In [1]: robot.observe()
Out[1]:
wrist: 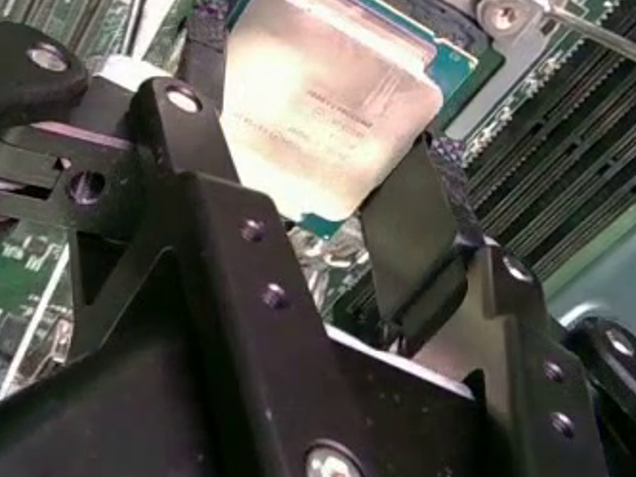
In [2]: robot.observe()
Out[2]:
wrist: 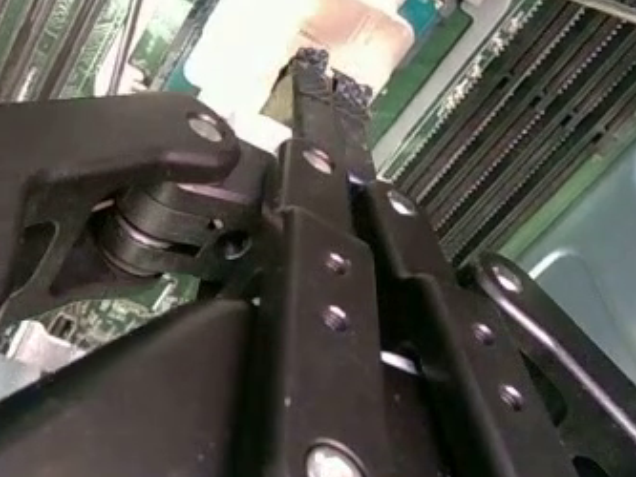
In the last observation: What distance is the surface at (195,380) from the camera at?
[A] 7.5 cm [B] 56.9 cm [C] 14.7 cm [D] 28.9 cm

[A] 7.5 cm

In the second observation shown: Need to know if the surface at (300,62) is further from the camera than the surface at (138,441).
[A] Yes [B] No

[A] Yes

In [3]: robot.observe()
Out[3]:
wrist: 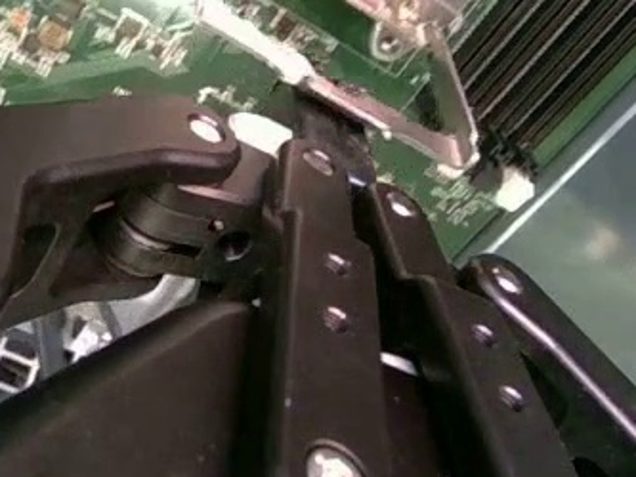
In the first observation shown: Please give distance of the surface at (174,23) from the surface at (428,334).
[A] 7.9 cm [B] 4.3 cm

[A] 7.9 cm

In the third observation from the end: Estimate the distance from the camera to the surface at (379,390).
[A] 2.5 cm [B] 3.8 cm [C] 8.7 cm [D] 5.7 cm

[C] 8.7 cm

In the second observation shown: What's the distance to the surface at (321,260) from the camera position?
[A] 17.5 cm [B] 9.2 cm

[B] 9.2 cm

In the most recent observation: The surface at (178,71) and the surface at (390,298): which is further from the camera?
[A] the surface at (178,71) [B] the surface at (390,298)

[A] the surface at (178,71)

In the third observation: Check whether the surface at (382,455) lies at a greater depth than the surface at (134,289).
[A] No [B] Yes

[A] No

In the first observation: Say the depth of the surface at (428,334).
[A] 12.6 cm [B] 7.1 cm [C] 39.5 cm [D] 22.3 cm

[A] 12.6 cm

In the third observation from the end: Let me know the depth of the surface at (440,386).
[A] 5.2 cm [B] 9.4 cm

[B] 9.4 cm

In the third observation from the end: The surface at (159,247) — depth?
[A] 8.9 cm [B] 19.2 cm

[A] 8.9 cm

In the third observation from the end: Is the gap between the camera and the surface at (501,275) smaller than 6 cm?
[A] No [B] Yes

[A] No

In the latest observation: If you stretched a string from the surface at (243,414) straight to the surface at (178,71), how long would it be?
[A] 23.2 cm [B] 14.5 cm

[B] 14.5 cm

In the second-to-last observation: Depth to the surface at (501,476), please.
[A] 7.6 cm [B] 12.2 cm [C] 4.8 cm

[A] 7.6 cm

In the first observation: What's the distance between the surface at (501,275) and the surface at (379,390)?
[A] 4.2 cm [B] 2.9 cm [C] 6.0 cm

[A] 4.2 cm

